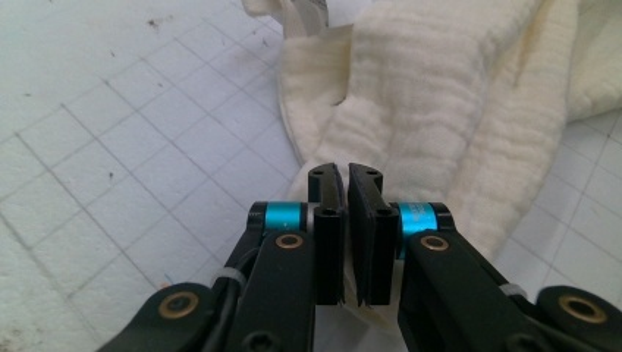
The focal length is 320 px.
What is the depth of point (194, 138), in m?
0.133
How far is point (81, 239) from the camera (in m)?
0.111
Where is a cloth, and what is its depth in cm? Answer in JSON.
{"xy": [442, 110], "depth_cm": 9.9}
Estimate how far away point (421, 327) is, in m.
0.067
